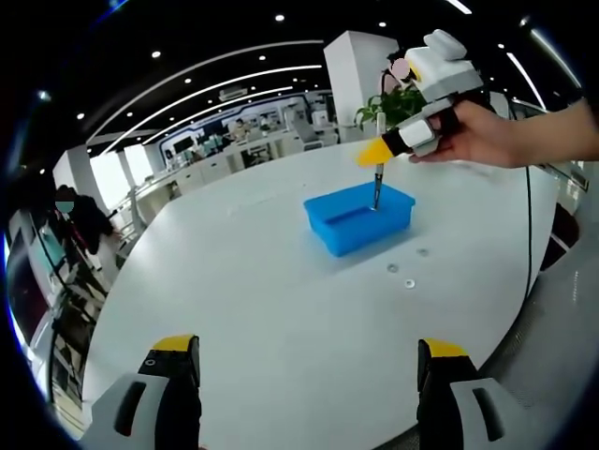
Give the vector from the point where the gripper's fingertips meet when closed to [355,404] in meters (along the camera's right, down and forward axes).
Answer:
(0.038, 0.091, 0.019)

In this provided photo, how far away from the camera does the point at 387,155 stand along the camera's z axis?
184 mm

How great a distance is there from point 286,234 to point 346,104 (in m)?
3.367

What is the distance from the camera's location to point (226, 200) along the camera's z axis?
63.3cm

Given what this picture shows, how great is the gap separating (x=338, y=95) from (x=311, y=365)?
383.8 cm

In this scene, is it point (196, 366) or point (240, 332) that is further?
point (240, 332)

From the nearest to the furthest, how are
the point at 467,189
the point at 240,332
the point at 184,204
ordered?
the point at 240,332 < the point at 467,189 < the point at 184,204

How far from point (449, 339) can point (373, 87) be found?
11.077 ft

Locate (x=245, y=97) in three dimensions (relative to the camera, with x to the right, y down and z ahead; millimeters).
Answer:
(-1733, -3930, 4022)

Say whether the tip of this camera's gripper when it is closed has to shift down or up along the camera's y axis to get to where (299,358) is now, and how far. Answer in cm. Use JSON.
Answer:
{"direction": "down", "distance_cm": 6.5}

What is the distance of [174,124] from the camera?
12.576 feet

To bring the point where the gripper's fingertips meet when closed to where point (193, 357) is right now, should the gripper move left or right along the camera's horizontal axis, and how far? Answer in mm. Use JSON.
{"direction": "left", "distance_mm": 64}

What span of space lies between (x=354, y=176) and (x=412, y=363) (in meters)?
0.537

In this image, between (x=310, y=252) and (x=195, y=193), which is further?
(x=195, y=193)

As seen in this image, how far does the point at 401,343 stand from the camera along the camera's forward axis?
0.174 m

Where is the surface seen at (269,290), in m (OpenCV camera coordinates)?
(-0.059, 0.068, 0.275)

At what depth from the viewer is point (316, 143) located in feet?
7.059

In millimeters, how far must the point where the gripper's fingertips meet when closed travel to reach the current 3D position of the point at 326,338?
98

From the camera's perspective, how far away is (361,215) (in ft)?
1.252

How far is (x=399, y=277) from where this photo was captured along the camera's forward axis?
246 mm

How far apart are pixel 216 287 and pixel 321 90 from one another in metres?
5.909

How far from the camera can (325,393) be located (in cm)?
15.0

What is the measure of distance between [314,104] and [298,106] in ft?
1.560

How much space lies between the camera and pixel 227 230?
0.450m

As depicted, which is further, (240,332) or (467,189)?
(467,189)

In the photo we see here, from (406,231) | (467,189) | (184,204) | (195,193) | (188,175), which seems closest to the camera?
(406,231)

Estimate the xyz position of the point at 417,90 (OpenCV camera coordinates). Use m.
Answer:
(0.388, -0.550, 0.469)
